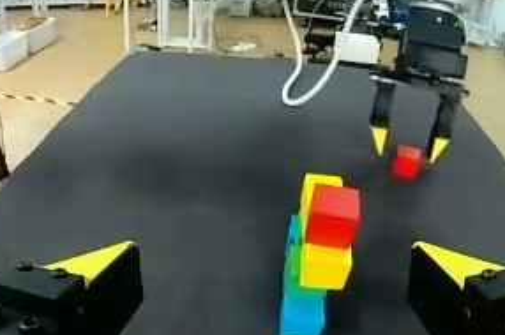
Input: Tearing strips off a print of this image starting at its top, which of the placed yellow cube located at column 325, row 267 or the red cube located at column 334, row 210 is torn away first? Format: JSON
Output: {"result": "the red cube"}
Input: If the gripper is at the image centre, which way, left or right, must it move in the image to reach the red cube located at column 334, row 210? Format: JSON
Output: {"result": "right"}
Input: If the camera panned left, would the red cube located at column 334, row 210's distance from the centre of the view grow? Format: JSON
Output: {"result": "yes"}
